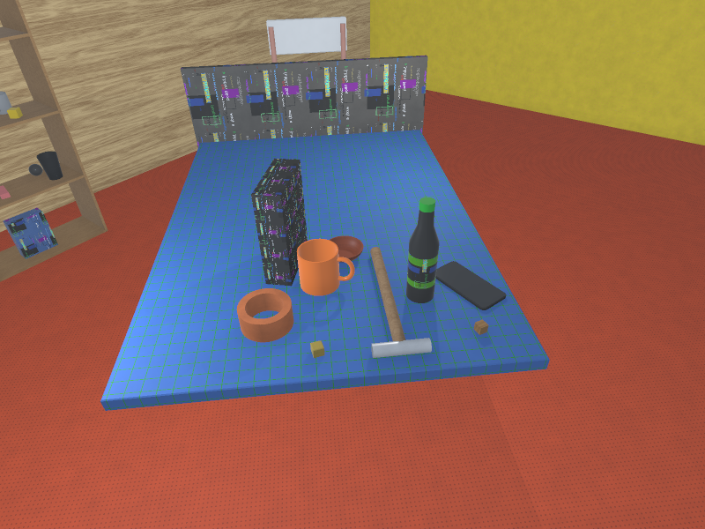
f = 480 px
<question>Work out how much farther the point at <398, 258> lies from the camera than the cube at <317, 349> does. Report lengths in cm. Use a full sentence.</question>
<answer>The distance from the camera to the point at <398, 258> exceeds that to the cube at <317, 349> by 25.7cm.</answer>
<question>Judge whether the box at <280, 219> lies more than 200cm away from the camera. True or false?</question>
<answer>False</answer>
<question>Depth check: is the phone at <470, 286> in front of the point at <330, 401> from the camera's point of view? True or false?</question>
<answer>True</answer>
<question>dist the point at <322, 241> to the box at <280, 219> (cm)? Use a full sentence.</question>
<answer>The Euclidean distance from the point at <322, 241> to the box at <280, 219> measures 12.6cm.</answer>
<question>Identify the one closer to the camera: the point at <381, 218> or the point at <477, 204>. Use a full sentence.</question>
<answer>Comparing the point at <381, 218> with the point at <477, 204>, the nearer to the camera is the point at <381, 218>.</answer>
<question>depth from camera for the point at <322, 262>
Report lengths in cm. Use a full sentence.</question>
<answer>Measured from the camera, the point at <322, 262> is 99.7cm away.</answer>
<question>From the camera, how far is the mug at <322, 271> (cm)? Use a full sentence.</question>
<answer>The mug at <322, 271> lies at roughly 101.2cm from the camera.</answer>
